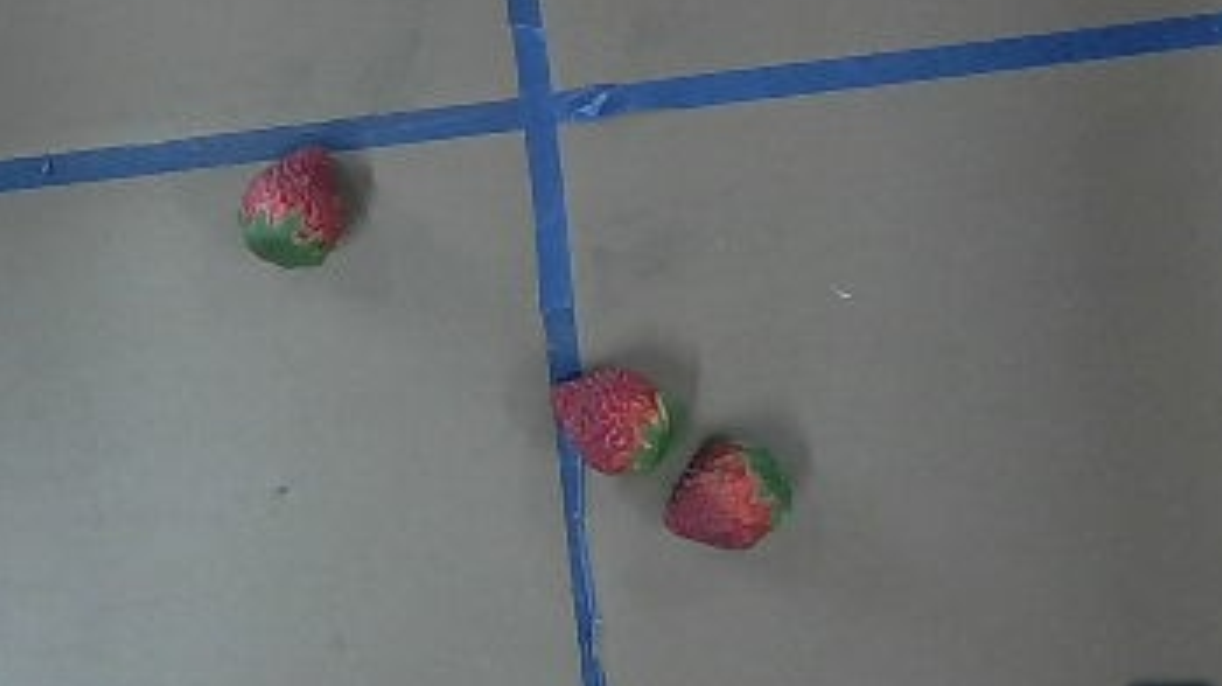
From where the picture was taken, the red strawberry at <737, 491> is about 0.481 m away.
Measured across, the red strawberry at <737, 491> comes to 0.032 m.
